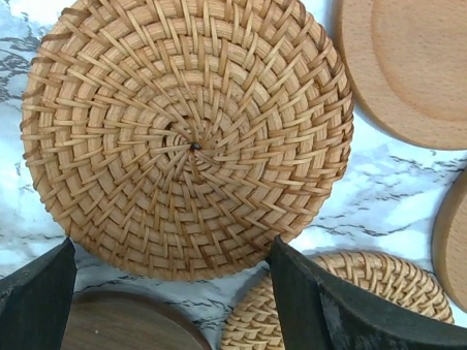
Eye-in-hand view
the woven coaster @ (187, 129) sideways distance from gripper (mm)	6 right
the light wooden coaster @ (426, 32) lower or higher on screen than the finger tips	higher
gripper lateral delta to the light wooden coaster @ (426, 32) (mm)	81 right
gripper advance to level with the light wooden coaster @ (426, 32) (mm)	39
